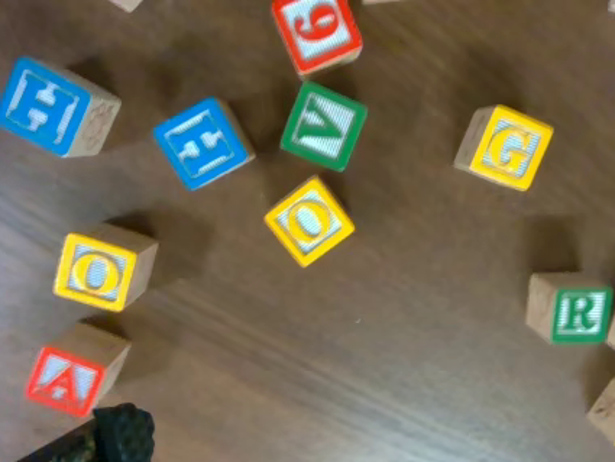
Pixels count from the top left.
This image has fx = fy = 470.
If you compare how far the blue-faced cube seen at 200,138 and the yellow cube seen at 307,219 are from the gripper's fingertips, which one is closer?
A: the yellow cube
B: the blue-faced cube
A: the yellow cube
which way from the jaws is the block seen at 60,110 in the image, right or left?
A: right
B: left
B: left
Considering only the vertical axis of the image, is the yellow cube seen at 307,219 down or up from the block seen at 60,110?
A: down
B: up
A: down
